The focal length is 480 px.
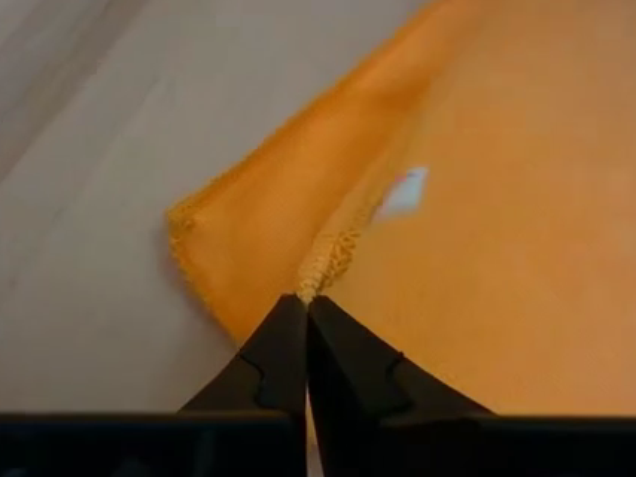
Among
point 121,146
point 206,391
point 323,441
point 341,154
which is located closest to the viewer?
point 206,391

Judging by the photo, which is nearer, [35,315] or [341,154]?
[35,315]

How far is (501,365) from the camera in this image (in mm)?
177

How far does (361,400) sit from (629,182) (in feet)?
0.690

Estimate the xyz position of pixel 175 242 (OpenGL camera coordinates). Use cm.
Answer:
(-4.4, -0.1, -14.5)

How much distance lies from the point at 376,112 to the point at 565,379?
0.121 metres

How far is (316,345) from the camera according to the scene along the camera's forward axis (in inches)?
3.33

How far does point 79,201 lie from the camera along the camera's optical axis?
0.447 feet

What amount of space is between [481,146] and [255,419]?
7.28 inches

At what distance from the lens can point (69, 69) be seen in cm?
14.4

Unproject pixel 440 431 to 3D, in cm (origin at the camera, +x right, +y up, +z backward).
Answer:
(1.1, -1.8, -4.5)

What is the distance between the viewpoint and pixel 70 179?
0.137 metres

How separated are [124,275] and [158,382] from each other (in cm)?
3.3

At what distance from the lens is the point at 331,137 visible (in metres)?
0.175

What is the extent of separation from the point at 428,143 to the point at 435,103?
1.9cm

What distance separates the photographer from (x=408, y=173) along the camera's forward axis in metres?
0.183

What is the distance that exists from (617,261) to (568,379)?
0.057 meters

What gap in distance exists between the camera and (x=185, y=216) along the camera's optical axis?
5.81 inches

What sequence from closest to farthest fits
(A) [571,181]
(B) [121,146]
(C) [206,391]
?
(C) [206,391] → (B) [121,146] → (A) [571,181]

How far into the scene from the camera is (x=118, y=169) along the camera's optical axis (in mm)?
143

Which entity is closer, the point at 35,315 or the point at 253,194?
the point at 35,315

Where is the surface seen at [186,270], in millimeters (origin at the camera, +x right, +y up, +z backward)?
(-40, -10, -144)

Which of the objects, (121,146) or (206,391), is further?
(121,146)
